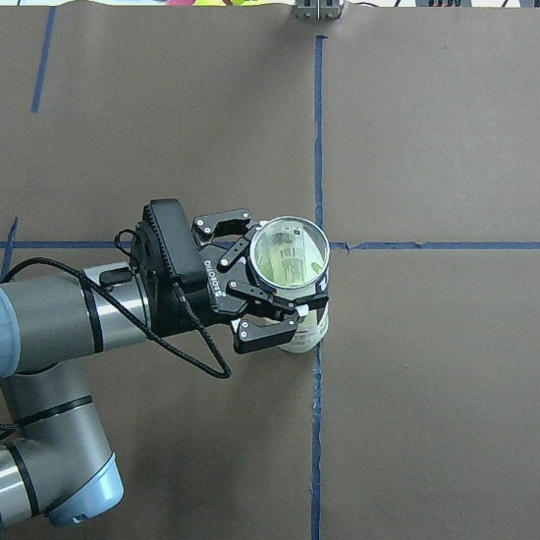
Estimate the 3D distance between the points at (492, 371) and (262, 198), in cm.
37.8
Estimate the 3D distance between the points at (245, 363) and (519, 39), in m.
0.636
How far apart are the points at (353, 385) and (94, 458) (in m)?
0.311
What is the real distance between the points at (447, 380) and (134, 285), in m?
0.407
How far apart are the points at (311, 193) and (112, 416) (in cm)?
38.7
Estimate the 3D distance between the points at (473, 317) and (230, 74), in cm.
49.9
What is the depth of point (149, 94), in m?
0.979
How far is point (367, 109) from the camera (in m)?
0.977
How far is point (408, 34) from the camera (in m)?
1.025
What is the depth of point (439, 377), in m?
0.835
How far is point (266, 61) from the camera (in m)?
1.004
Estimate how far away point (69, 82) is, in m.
0.980
